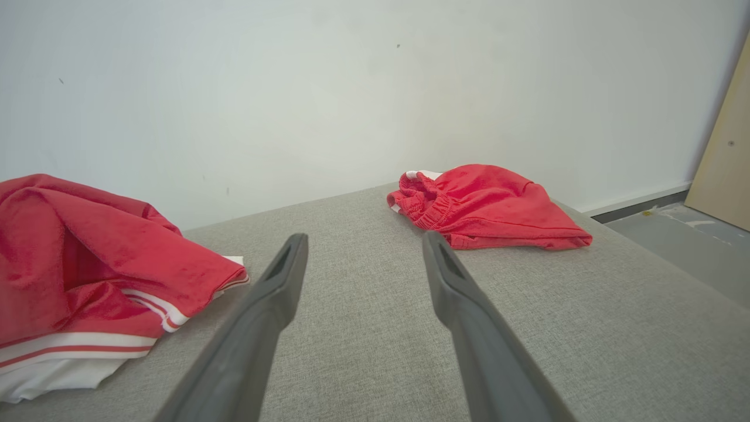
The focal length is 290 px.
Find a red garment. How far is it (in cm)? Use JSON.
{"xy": [488, 208], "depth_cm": 28.5}
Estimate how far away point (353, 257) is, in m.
0.30
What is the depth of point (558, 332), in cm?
20.0
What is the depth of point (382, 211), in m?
0.38
